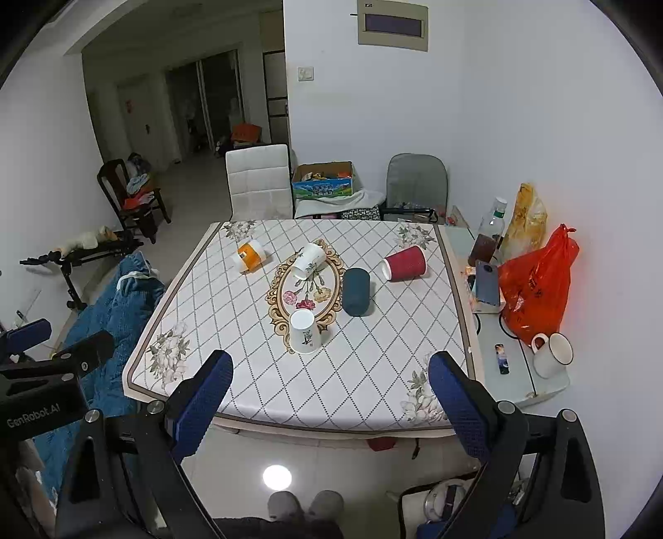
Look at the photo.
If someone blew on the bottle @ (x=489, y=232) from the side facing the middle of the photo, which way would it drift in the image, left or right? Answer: Right.
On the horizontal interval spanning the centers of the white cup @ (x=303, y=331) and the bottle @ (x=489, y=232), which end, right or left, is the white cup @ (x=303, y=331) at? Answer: Left.
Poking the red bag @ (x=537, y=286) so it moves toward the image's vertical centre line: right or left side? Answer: Right.
